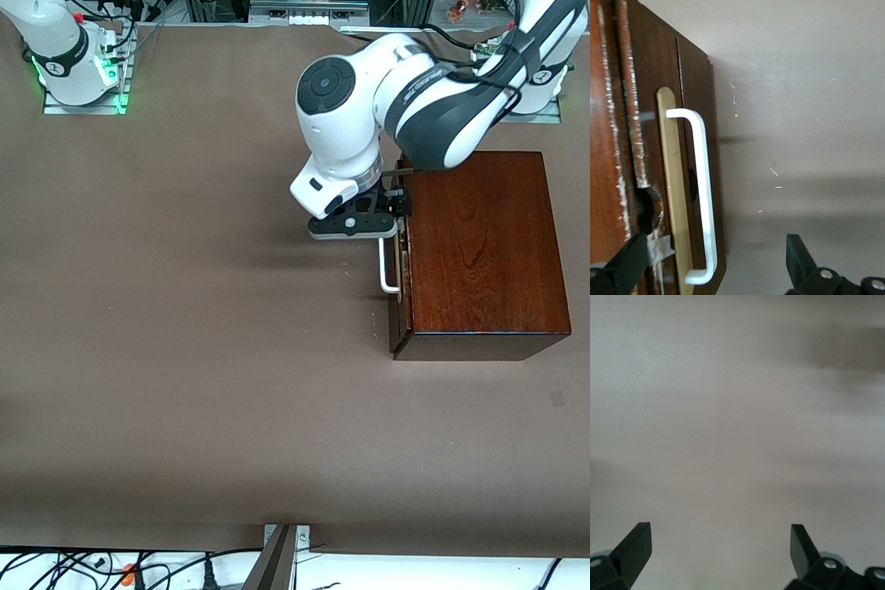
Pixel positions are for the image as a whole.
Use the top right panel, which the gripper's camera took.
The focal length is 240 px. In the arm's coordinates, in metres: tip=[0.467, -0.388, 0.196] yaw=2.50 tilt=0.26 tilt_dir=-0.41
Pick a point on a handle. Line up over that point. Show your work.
Handle: pixel (704, 203)
Going straight down, the gripper lands at: (758, 172)
Gap right in the picture ≈ -0.025 m
Gap up in the picture ≈ 0.009 m, after correcting for the viewing angle (in raw pixels, the point is below the landing spot)
Picture right, in the arm's axes = (cos(yaw), sin(yaw)) = (cos(2.50), sin(2.50)) = (-0.801, 0.598)
Picture up, in the arm's axes = (-sin(yaw), cos(yaw)) = (-0.598, -0.801)
Move = gap right × picture right + gap up × picture up = -0.025 × (-0.801, 0.598) + 0.009 × (-0.598, -0.801) = (0.015, -0.022) m
Goal = tip + move = (0.467, -0.388) + (0.015, -0.022) = (0.482, -0.410) m
Length of the move = √(0.015² + (-0.022)²) = 0.027 m
Lined up before the move (within 0.02 m)? 0.027 ≥ 0.02, so no
